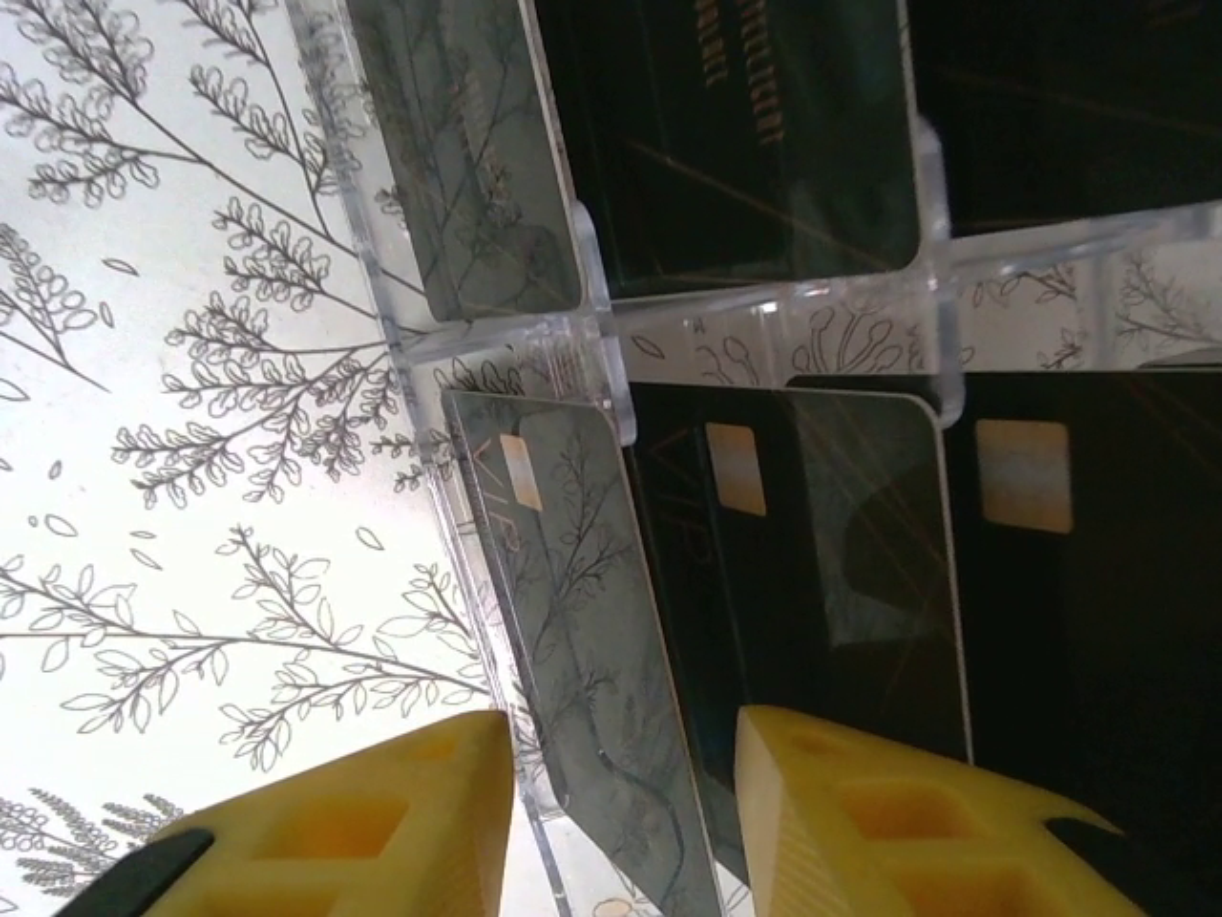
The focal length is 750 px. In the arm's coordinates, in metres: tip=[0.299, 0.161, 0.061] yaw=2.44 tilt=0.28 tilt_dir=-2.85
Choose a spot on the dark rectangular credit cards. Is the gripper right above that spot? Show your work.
Dark rectangular credit cards: at (802, 612)
Spot straight below the gripper: (582, 594)
Gap right in the picture: about 0.021 m
Gap up in the picture: about 0.018 m (as if seen from straight overhead; perspective puts the point's pixel below the landing spot)
Picture right, in the arm's axes = (cos(yaw), sin(yaw)) = (cos(2.44), sin(2.44)) = (-0.764, 0.645)
Picture up, in the arm's axes = (-sin(yaw), cos(yaw)) = (-0.645, -0.764)
Move = gap right * picture right + gap up * picture up = 0.021 * (-0.764, 0.645) + 0.018 * (-0.645, -0.764) = (-0.028, 0.000) m
Goal = tip + move = (0.299, 0.161) + (-0.028, 0.000) = (0.271, 0.161) m
Length of the move = sqrt((-0.028)^2 + 0.000^2) = 0.028 m
Lined up (within 0.02 m)? 0.028 >= 0.02, so no
